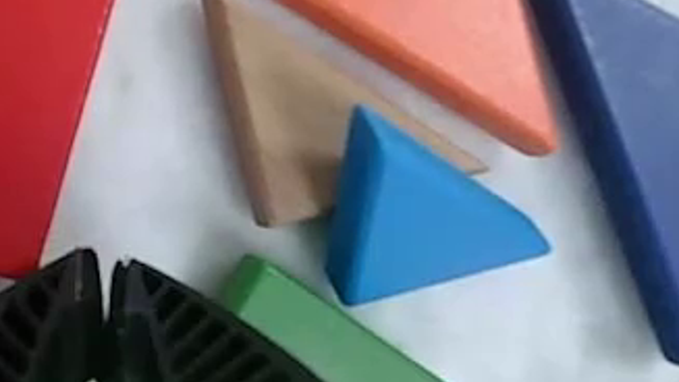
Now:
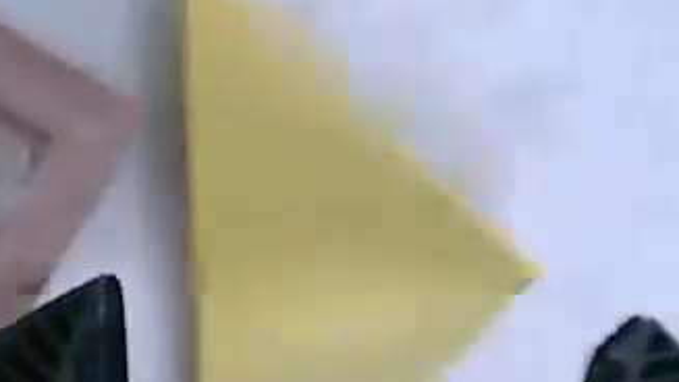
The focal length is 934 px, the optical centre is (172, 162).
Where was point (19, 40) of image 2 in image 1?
out of view
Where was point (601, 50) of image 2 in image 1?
out of view
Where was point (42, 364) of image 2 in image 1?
on the gripper
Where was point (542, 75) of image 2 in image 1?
out of view
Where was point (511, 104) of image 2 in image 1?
out of view
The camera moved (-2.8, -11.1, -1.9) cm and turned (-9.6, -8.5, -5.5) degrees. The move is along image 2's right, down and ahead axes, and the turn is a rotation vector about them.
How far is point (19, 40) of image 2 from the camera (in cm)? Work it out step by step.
In image 1: out of view, so can't triangulate
Depth by eye ~ 13.1 cm
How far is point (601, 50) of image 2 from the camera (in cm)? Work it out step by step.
In image 1: out of view, so can't triangulate
Depth by eye ~ 13.3 cm
